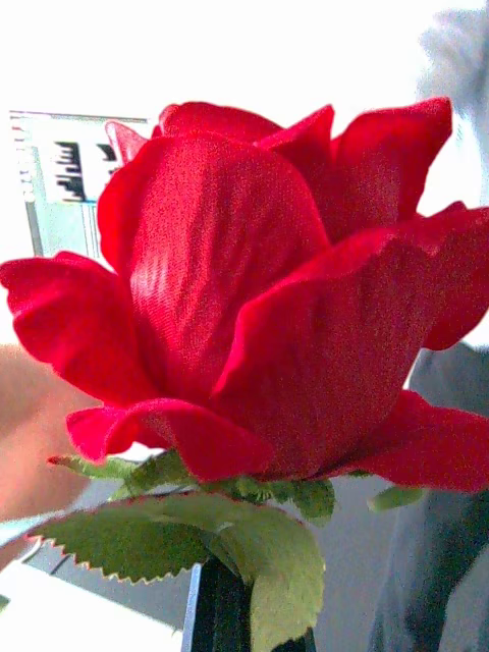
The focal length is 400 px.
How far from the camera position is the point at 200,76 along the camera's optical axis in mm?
1611

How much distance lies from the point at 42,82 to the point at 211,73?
2.362ft

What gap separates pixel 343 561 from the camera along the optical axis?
1.35m

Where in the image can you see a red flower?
(265,294)

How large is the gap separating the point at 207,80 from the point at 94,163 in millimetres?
570

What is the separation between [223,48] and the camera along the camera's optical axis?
1.56 meters

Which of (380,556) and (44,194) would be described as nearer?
(380,556)

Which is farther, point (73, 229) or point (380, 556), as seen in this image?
point (73, 229)

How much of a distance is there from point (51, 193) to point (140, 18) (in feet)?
2.53

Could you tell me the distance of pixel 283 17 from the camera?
1500mm

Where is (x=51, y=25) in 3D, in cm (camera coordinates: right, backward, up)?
(-75.9, -159.9, 121.8)

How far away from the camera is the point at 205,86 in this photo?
1.62 m

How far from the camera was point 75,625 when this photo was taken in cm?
41.1

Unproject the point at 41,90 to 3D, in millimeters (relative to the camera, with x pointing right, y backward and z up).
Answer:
(-839, -1677, 1006)

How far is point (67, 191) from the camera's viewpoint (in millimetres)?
1616

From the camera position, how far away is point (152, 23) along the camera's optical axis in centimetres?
156.3

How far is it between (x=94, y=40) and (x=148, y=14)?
0.24 meters
